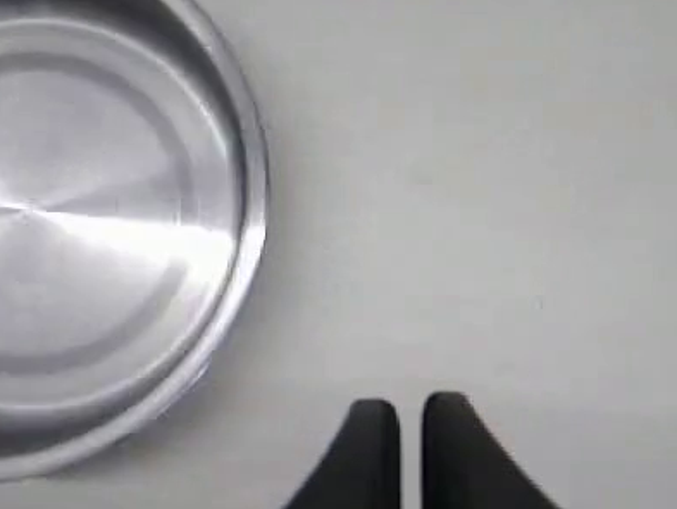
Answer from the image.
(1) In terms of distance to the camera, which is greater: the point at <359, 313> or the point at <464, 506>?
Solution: point at <359, 313>
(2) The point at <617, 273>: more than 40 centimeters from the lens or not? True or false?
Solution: false
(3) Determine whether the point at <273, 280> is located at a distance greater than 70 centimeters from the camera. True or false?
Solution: false
